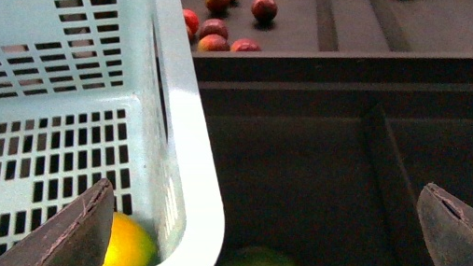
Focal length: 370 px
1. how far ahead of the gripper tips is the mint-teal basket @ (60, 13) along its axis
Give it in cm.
Close to 26.0 centimeters.
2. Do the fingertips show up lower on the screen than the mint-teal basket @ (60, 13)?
Yes.
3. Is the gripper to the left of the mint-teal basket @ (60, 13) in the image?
No.
